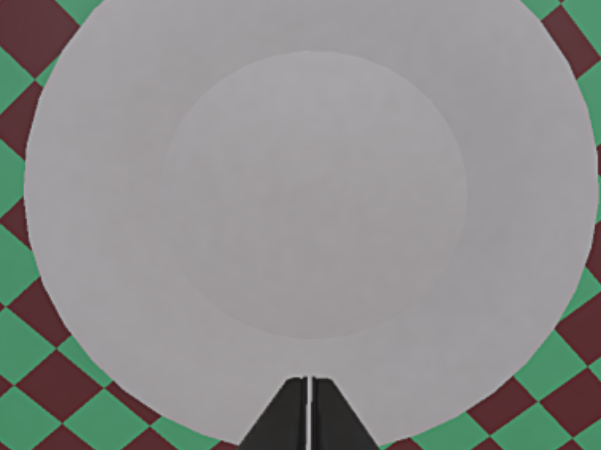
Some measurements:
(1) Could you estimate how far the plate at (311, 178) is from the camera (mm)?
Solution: 270 mm
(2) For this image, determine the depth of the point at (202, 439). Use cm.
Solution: 32.4 cm
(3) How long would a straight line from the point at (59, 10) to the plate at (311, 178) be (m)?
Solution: 0.112 m
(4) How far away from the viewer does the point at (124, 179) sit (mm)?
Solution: 266 mm
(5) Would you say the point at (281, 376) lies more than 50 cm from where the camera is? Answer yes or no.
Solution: no
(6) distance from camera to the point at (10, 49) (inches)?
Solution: 10.1 in
